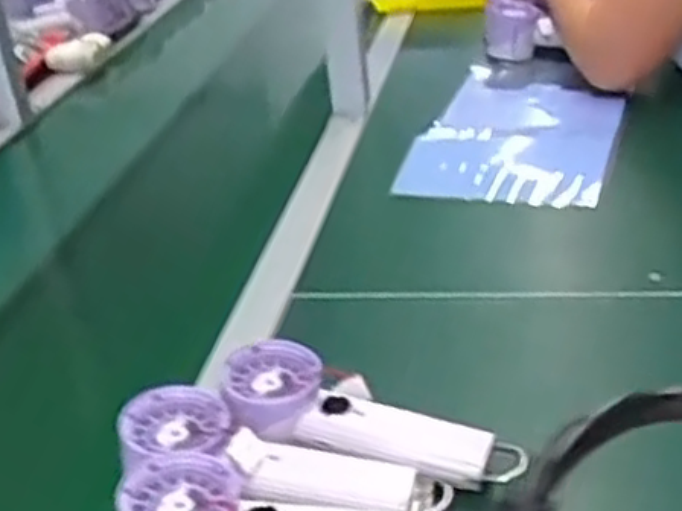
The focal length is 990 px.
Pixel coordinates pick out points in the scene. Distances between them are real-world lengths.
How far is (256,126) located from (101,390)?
807 mm

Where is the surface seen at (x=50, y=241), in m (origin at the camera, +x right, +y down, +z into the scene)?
(-0.398, -0.019, 1.394)

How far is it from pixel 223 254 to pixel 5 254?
0.29 m

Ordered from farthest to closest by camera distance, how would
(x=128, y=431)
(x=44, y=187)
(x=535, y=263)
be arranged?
(x=44, y=187), (x=535, y=263), (x=128, y=431)

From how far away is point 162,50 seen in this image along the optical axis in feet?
5.61

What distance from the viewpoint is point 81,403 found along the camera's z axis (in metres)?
1.50

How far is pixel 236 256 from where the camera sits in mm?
1459

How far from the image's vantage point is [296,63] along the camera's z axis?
6.883ft

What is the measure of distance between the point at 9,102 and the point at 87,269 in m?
0.27

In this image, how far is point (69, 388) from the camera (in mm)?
1484

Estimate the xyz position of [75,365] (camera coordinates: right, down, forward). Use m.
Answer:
(-0.387, 0.162, 1.473)

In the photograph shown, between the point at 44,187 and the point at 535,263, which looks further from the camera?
the point at 44,187

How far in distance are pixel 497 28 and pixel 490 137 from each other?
291 mm

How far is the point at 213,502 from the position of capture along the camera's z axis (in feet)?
1.78

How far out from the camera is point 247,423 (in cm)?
60.2

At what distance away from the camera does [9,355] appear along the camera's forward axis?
56.47 inches

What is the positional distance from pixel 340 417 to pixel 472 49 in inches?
31.58

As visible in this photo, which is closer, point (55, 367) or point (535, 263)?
point (535, 263)

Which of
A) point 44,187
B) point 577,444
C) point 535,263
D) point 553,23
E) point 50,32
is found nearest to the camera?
point 577,444

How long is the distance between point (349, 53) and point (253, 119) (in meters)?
1.01

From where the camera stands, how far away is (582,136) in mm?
1038

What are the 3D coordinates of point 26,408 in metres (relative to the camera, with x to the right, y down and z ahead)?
(-0.457, 0.224, 1.473)

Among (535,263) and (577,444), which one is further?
(535,263)
